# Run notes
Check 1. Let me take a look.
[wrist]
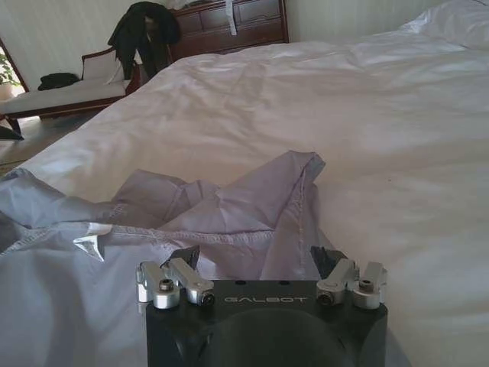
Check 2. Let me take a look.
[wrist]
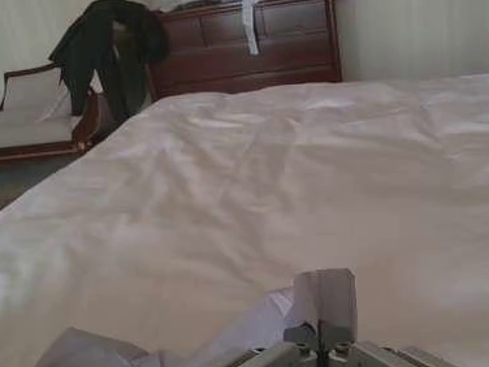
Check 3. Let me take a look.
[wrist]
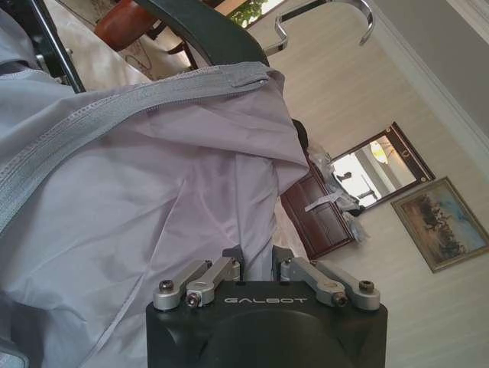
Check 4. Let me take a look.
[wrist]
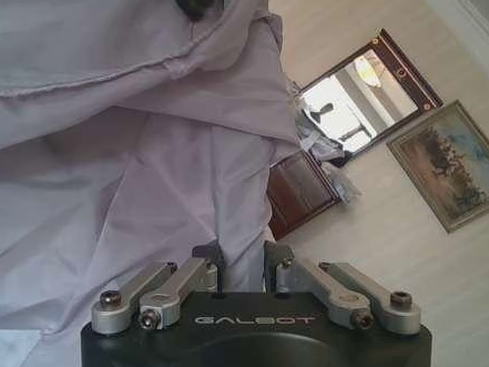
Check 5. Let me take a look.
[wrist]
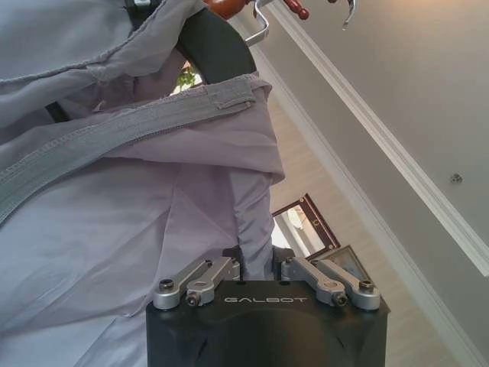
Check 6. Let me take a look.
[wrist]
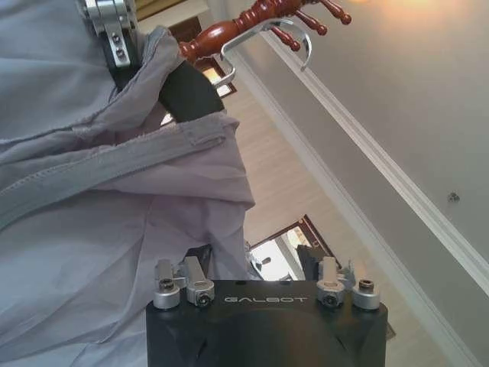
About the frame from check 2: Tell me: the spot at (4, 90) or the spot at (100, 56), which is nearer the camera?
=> spot at (100, 56)
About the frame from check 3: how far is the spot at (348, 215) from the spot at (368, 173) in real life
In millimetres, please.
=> 658
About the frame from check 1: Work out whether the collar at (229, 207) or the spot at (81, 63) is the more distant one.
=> spot at (81, 63)
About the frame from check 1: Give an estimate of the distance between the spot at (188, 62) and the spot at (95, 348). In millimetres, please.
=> 1365
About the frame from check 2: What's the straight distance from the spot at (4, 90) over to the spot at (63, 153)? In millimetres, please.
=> 1075
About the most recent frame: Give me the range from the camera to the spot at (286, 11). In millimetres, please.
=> 925
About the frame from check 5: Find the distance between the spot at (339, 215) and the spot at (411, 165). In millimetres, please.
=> 1159
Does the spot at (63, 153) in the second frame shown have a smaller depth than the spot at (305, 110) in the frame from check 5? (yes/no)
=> yes
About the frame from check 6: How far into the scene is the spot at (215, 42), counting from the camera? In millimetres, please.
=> 893
